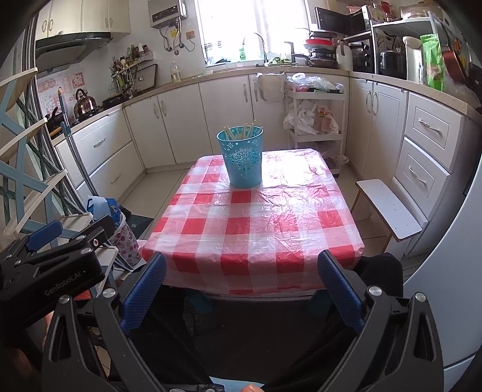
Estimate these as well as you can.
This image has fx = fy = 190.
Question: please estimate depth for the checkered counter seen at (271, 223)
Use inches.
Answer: Looking through the camera, the checkered counter seen at (271, 223) is about 16.8 in away.

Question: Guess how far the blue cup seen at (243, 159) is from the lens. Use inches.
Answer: The estimated depth of the blue cup seen at (243, 159) from the camera is 19.2 in.

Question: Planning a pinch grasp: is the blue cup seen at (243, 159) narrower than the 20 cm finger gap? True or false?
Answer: true

